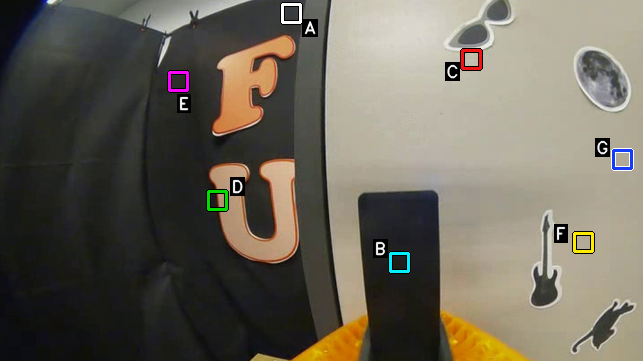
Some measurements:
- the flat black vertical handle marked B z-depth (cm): 11.0
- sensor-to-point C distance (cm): 14.5
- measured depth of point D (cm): 64.7
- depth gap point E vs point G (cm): 57.5
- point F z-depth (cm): 12.0
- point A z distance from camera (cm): 59.0
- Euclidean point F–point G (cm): 7.0
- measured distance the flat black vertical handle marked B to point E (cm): 79.6
